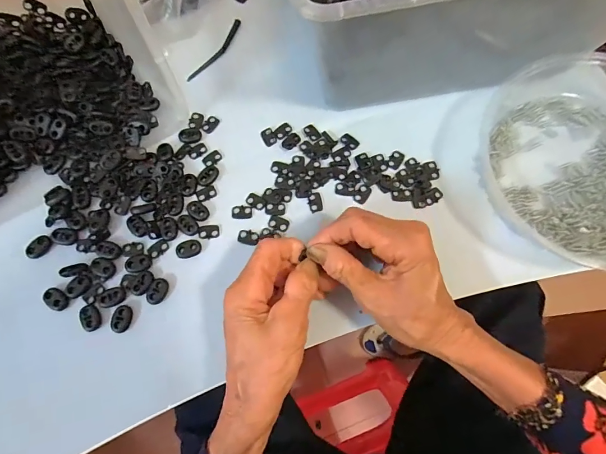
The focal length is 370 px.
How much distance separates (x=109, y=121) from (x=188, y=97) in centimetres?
7.7

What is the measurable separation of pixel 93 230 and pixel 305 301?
0.206 m

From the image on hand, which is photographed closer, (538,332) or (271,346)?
(271,346)

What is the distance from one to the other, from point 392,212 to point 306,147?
0.102 meters

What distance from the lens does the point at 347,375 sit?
965 mm

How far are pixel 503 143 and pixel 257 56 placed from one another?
0.256 metres

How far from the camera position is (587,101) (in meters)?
0.350

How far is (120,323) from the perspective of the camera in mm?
301

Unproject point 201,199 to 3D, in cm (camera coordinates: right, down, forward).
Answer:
(-9.4, -2.6, 33.8)

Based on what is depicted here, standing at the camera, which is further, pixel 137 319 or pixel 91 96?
pixel 91 96

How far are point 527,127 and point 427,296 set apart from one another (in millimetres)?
217

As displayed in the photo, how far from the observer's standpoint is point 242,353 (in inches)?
9.53

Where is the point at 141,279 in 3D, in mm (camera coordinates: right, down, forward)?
(-138, 45, 314)

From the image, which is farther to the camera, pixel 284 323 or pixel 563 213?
pixel 563 213

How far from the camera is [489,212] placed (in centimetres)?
32.1

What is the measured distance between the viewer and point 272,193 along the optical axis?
1.111 ft

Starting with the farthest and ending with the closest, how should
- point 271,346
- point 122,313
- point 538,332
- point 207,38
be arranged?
point 538,332
point 207,38
point 122,313
point 271,346

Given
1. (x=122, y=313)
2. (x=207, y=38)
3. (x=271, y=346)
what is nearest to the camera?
(x=271, y=346)

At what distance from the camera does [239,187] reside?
1.122 feet

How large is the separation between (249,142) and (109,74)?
0.158 m

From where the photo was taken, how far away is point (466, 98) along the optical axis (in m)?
0.349

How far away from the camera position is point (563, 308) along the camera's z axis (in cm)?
142.2

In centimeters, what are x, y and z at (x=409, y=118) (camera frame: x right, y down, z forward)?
(10.4, -10.6, 35.7)
